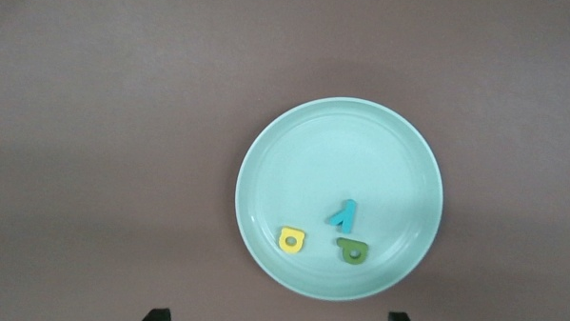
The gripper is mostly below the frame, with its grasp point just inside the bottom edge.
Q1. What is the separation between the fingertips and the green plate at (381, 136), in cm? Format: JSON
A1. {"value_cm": 23.6}

